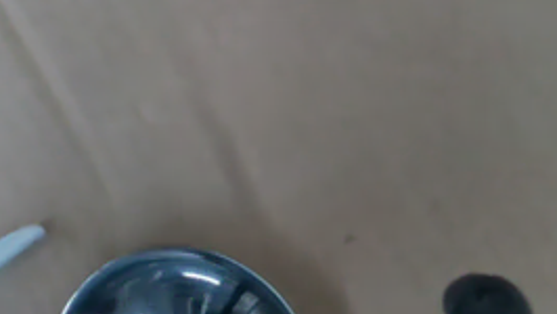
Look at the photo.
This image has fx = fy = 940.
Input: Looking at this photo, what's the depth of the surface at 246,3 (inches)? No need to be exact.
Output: Approximately 10 inches.
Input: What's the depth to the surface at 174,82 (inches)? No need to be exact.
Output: Approximately 11 inches.
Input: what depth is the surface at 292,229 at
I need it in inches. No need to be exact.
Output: Approximately 11 inches.
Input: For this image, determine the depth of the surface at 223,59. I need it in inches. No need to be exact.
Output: Approximately 11 inches.
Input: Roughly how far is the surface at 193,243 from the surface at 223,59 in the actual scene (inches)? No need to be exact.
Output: Approximately 2 inches.
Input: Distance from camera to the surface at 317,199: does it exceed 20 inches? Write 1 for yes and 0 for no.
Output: 0
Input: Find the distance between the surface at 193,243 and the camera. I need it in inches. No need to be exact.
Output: Approximately 11 inches.
